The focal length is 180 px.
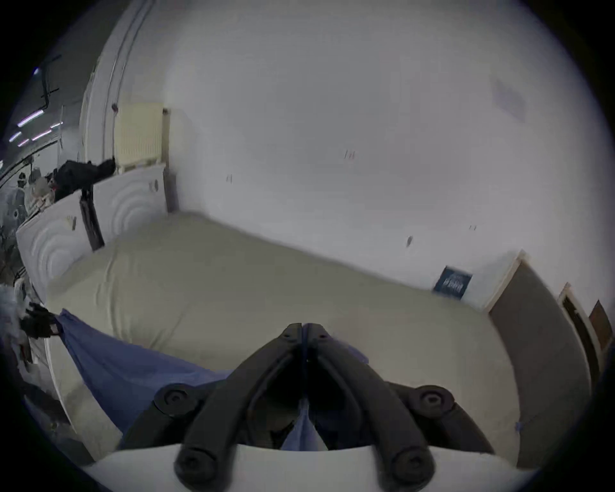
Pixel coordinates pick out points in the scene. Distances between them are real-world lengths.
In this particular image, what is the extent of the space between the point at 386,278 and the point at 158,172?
155.4 centimetres

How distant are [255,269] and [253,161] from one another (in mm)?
535

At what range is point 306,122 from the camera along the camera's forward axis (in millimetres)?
662

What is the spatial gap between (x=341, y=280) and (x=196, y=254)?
640 millimetres

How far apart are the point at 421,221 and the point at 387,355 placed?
542 millimetres

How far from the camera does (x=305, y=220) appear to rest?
86.2 cm

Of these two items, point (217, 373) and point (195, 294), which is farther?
point (195, 294)

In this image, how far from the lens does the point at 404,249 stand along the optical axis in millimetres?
744

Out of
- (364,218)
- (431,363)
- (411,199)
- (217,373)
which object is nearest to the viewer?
(217,373)

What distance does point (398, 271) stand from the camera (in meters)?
0.793

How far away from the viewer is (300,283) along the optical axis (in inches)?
26.20

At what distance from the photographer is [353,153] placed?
65.9 cm

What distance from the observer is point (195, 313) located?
0.459 meters

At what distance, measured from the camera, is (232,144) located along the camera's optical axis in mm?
827

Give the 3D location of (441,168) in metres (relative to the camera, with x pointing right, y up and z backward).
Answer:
(0.528, 0.308, -0.546)

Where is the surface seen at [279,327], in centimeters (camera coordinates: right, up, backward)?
(-7.9, -23.1, -48.4)

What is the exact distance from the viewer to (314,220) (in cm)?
84.5

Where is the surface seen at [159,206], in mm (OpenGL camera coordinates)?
(-1077, 288, -1018)

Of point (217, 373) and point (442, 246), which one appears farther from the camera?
point (442, 246)

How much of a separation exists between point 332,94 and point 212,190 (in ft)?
2.824

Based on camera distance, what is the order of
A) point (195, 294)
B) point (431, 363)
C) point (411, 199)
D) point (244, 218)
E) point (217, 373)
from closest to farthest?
point (217, 373) < point (431, 363) < point (195, 294) < point (411, 199) < point (244, 218)

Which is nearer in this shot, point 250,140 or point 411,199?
point 411,199

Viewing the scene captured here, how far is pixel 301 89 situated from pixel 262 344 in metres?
0.951
